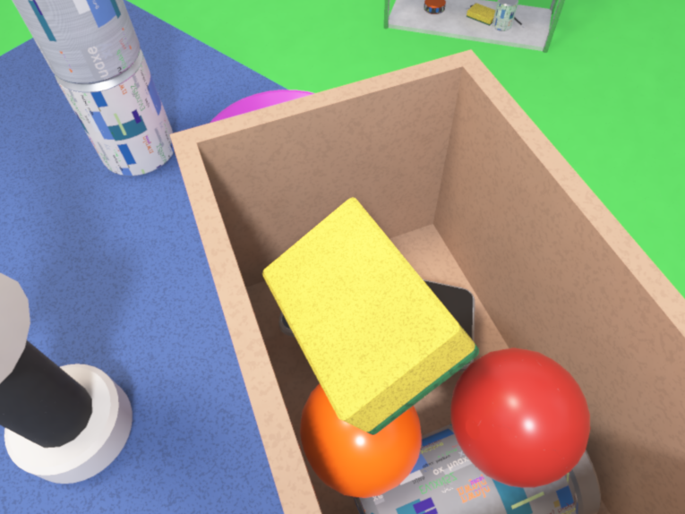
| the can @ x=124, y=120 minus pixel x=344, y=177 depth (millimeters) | 82 |
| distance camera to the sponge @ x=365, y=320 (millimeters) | 246 |
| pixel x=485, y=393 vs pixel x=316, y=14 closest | pixel x=485, y=393 |
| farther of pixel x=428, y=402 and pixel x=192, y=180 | pixel x=428, y=402 |
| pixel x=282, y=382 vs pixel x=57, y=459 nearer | pixel x=57, y=459 |
